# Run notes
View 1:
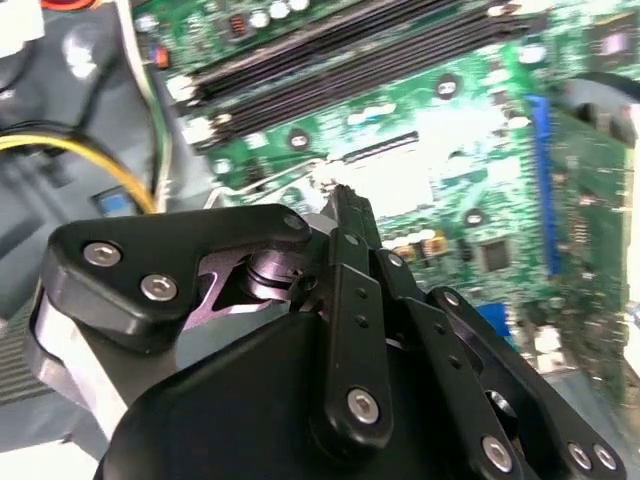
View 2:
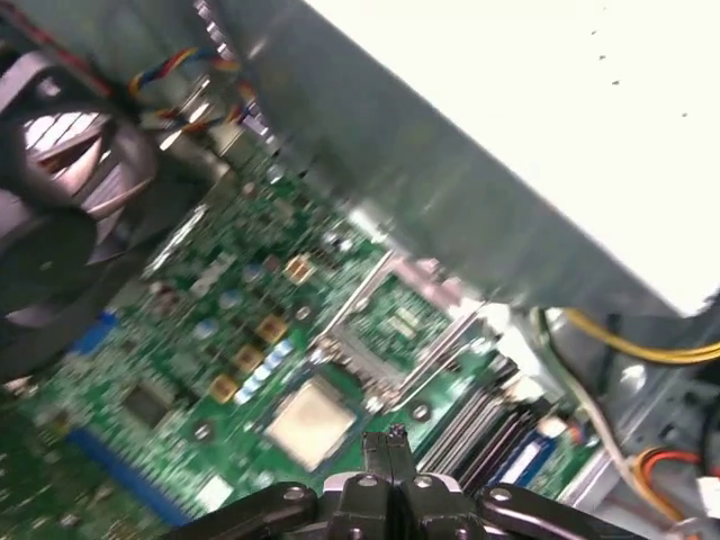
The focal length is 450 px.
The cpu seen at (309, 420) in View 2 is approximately 38 mm in width.
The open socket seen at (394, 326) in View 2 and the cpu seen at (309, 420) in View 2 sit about 60 mm from each other.
